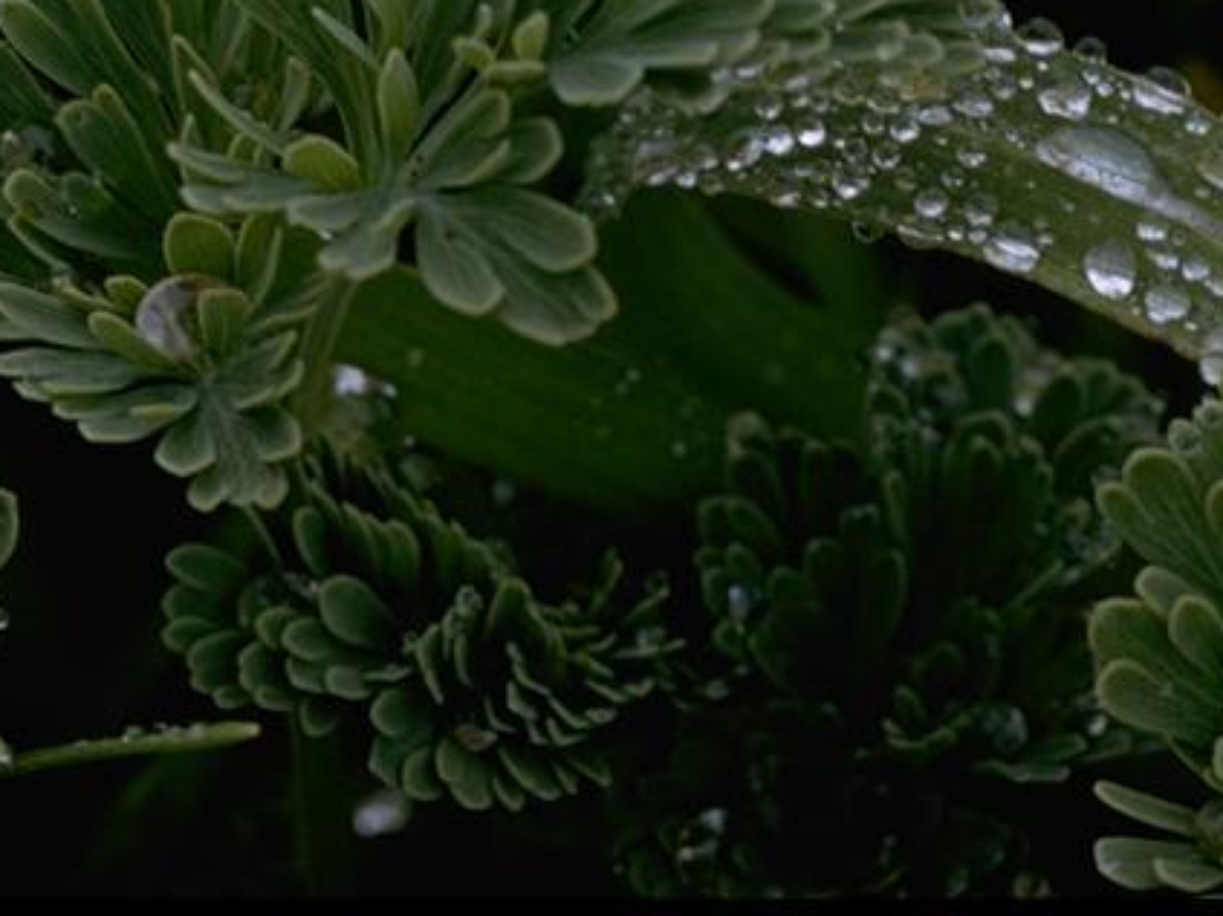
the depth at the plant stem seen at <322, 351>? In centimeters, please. 31.7 centimeters
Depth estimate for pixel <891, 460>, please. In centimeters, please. 34.5 centimeters
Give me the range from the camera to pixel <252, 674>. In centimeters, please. 32.1 centimeters
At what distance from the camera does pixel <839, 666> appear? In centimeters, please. 33.5 centimeters
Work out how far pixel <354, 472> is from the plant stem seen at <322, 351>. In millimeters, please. 19 millimeters
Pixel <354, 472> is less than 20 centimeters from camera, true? nope
